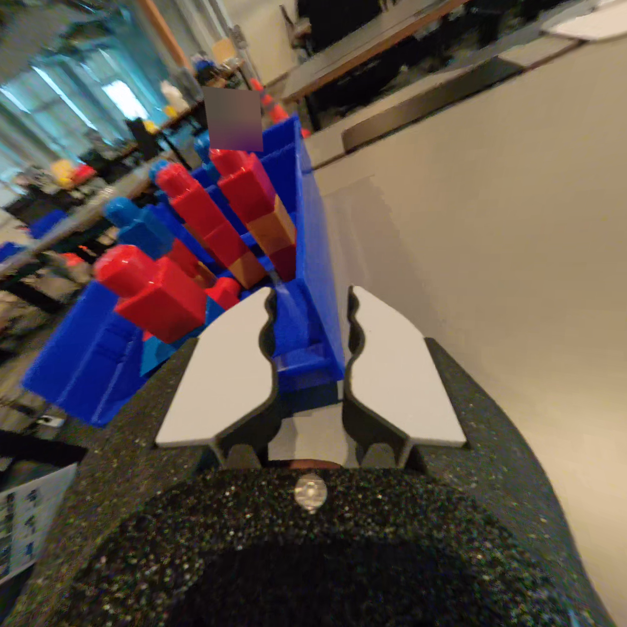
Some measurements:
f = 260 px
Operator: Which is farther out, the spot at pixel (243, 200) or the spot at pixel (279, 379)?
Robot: spot at pixel (243, 200)
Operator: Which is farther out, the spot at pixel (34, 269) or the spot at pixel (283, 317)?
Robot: spot at pixel (34, 269)
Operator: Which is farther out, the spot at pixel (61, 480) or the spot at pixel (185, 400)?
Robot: spot at pixel (61, 480)
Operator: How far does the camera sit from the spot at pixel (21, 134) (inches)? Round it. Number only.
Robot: 196
